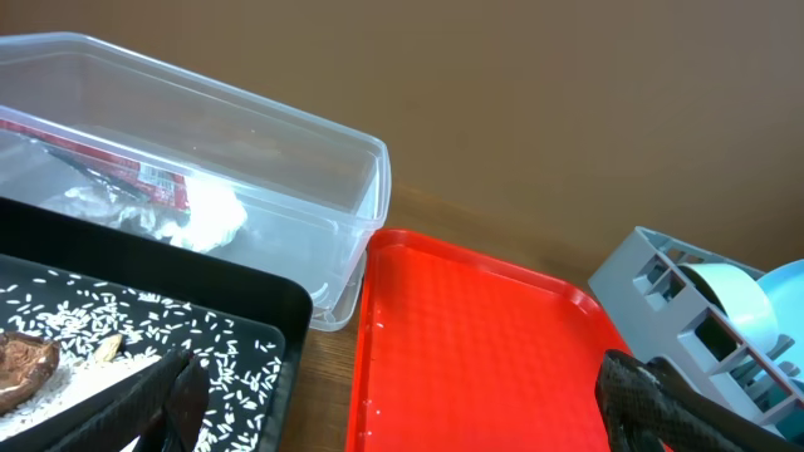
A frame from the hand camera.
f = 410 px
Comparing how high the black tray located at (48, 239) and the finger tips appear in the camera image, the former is higher.
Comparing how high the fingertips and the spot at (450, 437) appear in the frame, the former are higher.
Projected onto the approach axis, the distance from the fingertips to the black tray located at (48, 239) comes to 16.8cm.
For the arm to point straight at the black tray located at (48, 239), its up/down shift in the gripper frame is 5.4cm down.
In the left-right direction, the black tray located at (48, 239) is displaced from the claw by 23.8cm to the left.
